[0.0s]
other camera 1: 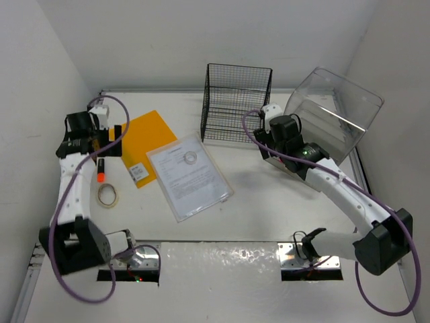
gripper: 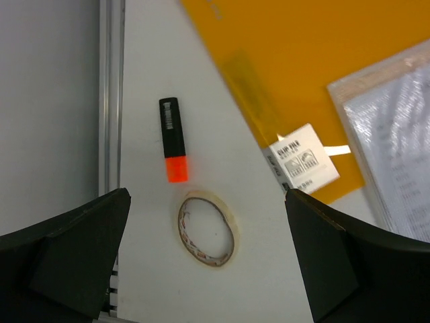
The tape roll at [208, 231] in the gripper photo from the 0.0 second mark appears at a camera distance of 13.5in.
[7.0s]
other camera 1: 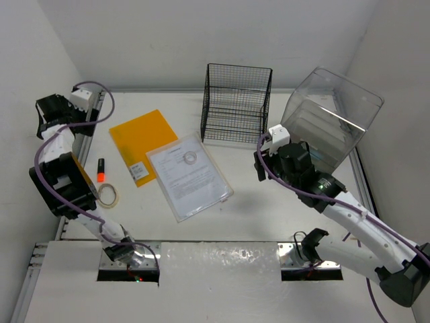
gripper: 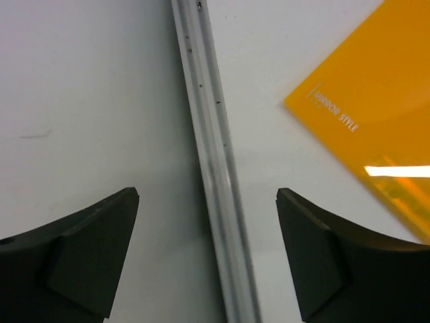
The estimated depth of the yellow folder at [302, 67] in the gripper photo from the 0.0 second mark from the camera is 11.6in.
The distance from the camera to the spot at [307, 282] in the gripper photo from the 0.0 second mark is 4.5in.
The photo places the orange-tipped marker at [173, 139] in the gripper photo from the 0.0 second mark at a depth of 12.6in.
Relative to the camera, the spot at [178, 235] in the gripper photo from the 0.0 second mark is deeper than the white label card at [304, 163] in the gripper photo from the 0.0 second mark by 2.0in.
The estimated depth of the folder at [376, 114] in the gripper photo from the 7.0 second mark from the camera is 9.9in.
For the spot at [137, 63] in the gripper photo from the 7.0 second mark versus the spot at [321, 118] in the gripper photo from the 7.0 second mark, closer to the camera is the spot at [321, 118] in the gripper photo from the 7.0 second mark.
